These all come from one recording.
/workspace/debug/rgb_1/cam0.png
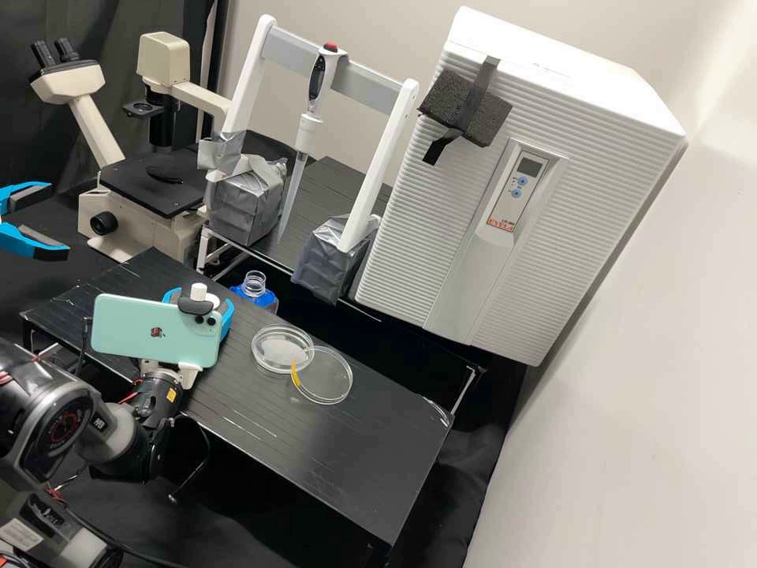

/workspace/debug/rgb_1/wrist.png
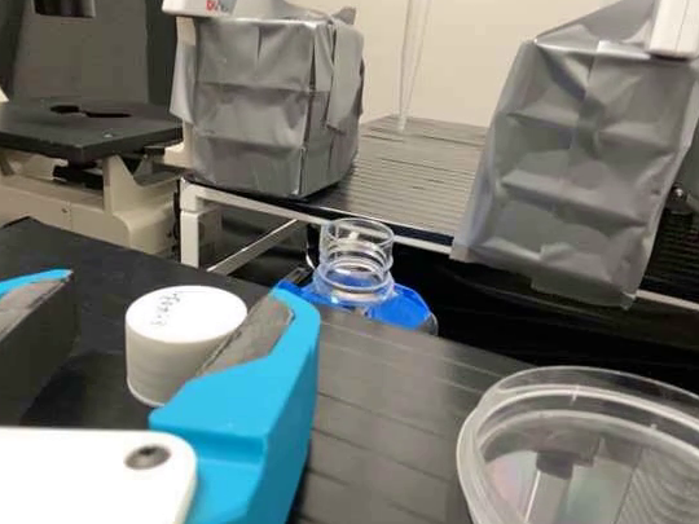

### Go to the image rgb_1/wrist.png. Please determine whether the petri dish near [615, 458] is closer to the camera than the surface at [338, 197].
Yes

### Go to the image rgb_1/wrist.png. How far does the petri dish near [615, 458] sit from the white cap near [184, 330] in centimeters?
13.7

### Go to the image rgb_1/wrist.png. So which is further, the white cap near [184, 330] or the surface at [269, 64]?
surface at [269, 64]

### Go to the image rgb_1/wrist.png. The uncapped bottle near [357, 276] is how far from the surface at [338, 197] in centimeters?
15.0

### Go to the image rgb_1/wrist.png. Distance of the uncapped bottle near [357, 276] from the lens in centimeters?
26.4

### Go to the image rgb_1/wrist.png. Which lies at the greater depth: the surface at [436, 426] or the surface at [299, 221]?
surface at [299, 221]

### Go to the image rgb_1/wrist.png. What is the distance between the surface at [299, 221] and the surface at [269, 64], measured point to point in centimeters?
30.1

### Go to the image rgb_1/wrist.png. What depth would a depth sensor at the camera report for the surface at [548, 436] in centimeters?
18.2

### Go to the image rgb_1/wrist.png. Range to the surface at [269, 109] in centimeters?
36.1

